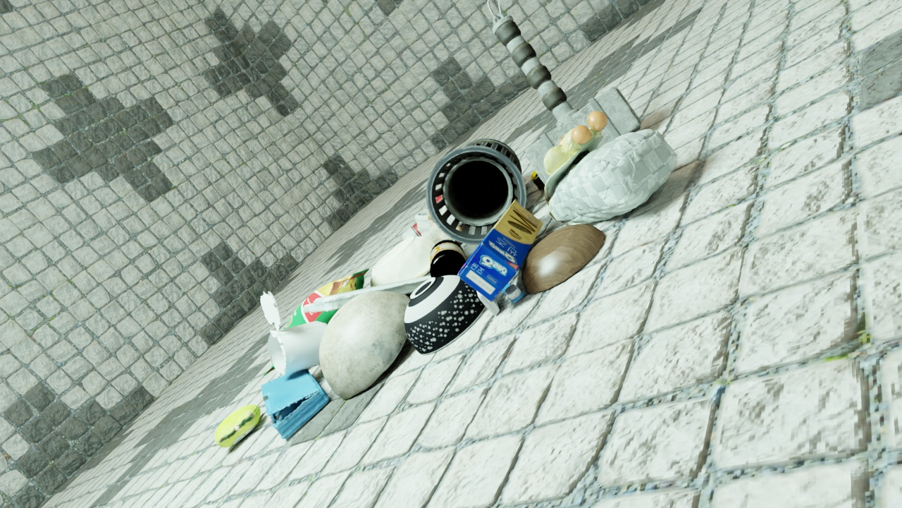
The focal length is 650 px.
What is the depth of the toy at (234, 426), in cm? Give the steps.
Endpoints: (215, 443), (259, 407)
Physical size ≈ 10.0 cm
Apparent size = sqrt((259 - 215)^2 + (443 - 407)^2) = 57 px
Distance from the camera = focal length * physical size / apparent size = 650 * 10.0 / 57 = 114.0 cm
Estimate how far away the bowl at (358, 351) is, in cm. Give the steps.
Endpoints: (403, 294), (333, 392)
Physical size ≈ 17.7 cm
Apparent size = sqrt((403 - 333)^2 + (392 - 294)^2) = 120 px
Distance from the camera = focal length * physical size / apparent size = 650 * 17.7 / 120 = 95.9 cm
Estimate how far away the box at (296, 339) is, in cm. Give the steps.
Endpoints: (263, 293), (317, 365)
Physical size ≈ 15.3 cm
Apparent size = sqrt((317 - 263)^2 + (365 - 293)^2) = 90 px
Distance from the camera = focal length * physical size / apparent size = 650 * 15.3 / 90 = 110.5 cm
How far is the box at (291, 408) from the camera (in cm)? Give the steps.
Endpoints: (269, 416), (316, 379)
Physical size ≈ 9.7 cm
Apparent size = sqrt((316 - 269)^2 + (416 - 379)^2) = 60 px
Distance from the camera = focal length * physical size / apparent size = 650 * 9.7 / 60 = 105.1 cm
